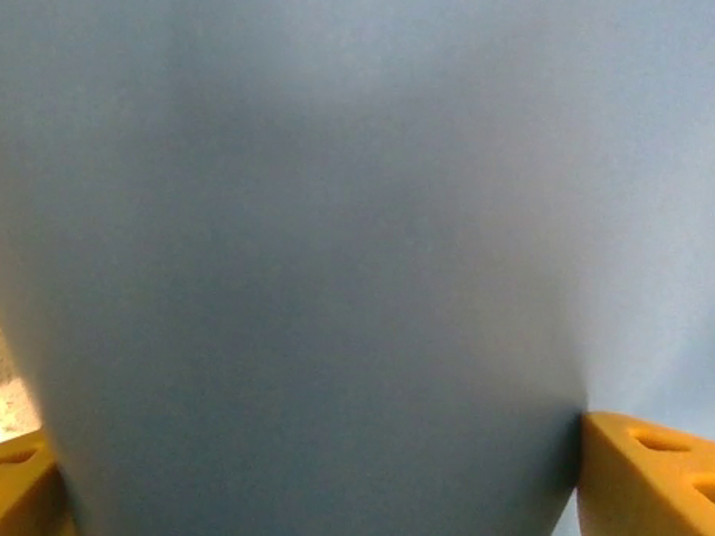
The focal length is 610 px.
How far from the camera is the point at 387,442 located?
0.242 ft

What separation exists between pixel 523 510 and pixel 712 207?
0.179 ft

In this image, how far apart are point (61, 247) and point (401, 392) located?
4.1 cm

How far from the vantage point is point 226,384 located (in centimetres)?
6.5

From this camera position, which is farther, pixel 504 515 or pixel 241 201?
pixel 504 515

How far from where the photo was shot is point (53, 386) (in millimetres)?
66

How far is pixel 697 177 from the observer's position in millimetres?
92

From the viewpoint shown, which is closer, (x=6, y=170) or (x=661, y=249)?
(x=6, y=170)

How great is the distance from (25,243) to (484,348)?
5.4cm

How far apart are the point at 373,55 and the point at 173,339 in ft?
0.116

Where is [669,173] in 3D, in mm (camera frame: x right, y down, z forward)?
(44, -14, 87)

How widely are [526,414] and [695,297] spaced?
39 mm

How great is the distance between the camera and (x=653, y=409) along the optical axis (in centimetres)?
10.5

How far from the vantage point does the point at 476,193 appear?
70 mm

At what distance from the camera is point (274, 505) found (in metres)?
0.071

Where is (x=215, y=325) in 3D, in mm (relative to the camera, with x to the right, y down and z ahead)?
(-15, 6, 62)

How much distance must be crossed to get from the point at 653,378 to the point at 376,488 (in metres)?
0.053

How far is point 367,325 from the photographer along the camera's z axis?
6.8 centimetres

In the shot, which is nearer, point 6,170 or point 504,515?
point 6,170

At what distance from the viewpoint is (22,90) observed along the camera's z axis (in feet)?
0.175

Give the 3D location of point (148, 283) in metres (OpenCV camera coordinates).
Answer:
(-0.021, 0.002, 0.060)
